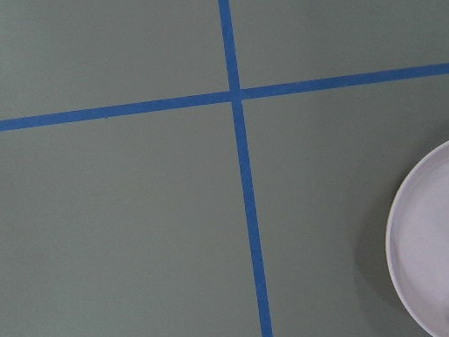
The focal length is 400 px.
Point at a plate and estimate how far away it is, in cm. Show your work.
Location: (435, 248)
Edge pixels: (431, 151), (431, 335)
Span in pixels = 335 − 151 = 184 px
Physical span ≈ 16.1 cm
Depth = focal length × physical span ÷ span in pixels = 400 × 16.1 ÷ 184 = 35.0 cm
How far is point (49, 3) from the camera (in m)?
0.387
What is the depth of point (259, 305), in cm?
38.3
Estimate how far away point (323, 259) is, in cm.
38.3
